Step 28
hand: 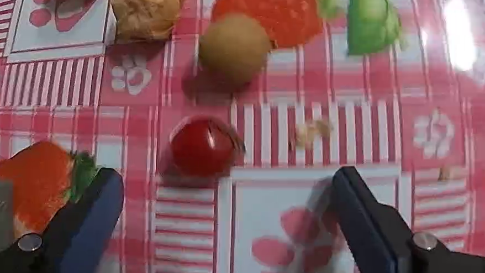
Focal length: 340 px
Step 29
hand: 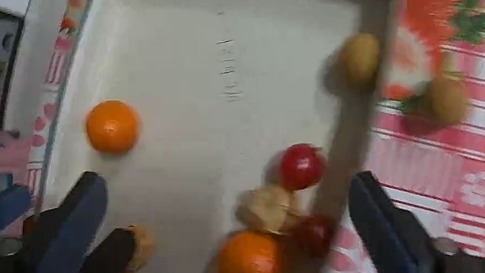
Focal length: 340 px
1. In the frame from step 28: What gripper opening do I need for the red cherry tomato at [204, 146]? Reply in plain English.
Measured across, the red cherry tomato at [204, 146] comes to 0.9 in.
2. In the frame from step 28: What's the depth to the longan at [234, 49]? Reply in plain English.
The longan at [234, 49] sits 4.6 in from the camera.
